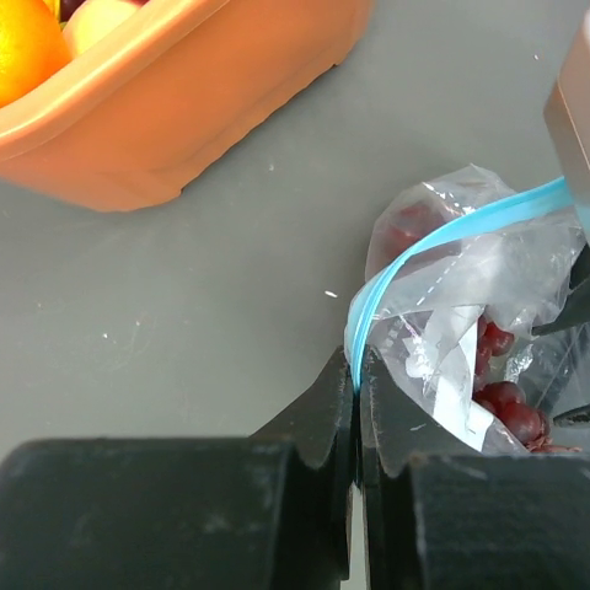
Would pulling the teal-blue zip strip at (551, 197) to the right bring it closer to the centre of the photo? no
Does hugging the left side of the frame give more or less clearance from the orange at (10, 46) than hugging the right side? less
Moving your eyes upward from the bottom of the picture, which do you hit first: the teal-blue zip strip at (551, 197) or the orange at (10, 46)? the teal-blue zip strip
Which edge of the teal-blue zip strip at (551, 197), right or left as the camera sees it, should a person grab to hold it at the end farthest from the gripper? right
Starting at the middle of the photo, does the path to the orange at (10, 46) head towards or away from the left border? towards
